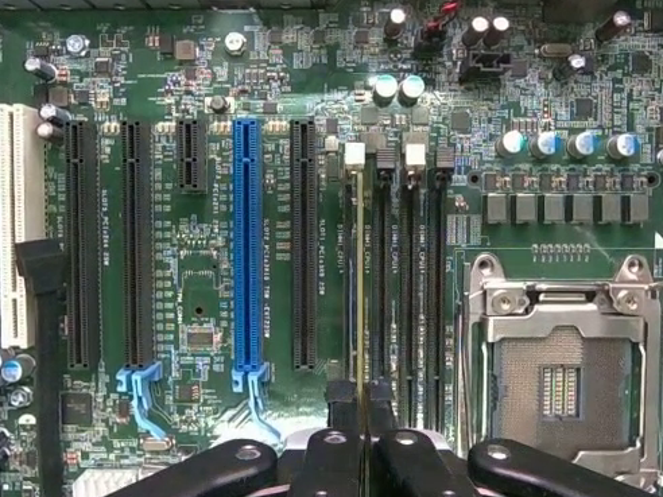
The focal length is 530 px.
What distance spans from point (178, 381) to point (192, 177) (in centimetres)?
7.7

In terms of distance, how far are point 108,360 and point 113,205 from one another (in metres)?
0.058

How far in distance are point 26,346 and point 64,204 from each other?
0.053 metres

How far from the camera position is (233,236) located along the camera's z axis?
0.627 feet

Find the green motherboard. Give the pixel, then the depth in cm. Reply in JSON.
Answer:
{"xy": [244, 68], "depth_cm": 19.4}

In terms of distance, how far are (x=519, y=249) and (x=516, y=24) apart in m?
0.083

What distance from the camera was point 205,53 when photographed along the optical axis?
0.194 metres

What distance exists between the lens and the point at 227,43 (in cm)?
19.2

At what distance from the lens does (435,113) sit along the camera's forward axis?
0.637ft

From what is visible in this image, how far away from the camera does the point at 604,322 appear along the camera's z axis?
0.630ft

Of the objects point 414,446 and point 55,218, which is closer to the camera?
point 414,446

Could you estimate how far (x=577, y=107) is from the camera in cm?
19.3

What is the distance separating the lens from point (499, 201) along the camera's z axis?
189mm

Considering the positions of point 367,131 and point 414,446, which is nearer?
point 414,446

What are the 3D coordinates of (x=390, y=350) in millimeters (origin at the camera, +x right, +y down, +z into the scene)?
(22, 38, 198)

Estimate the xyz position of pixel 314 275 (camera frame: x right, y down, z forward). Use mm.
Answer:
(-6, 10, 195)

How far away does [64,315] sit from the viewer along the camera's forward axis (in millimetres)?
200

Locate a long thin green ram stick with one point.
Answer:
[360,296]

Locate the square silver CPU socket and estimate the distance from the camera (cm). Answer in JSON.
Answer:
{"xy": [561, 371], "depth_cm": 19.7}
